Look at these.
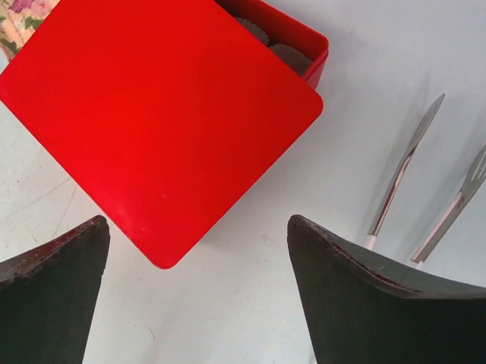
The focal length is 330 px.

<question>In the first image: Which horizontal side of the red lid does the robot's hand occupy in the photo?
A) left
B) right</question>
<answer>B</answer>
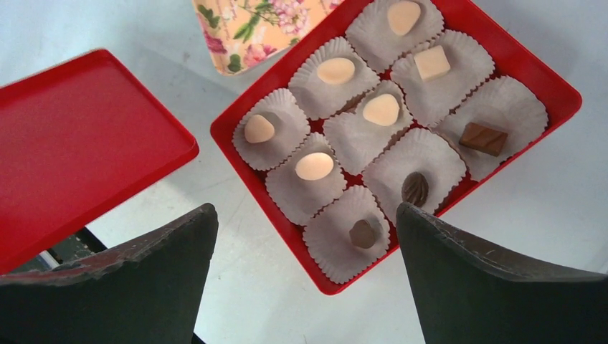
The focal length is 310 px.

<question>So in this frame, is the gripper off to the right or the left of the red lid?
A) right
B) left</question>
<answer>A</answer>
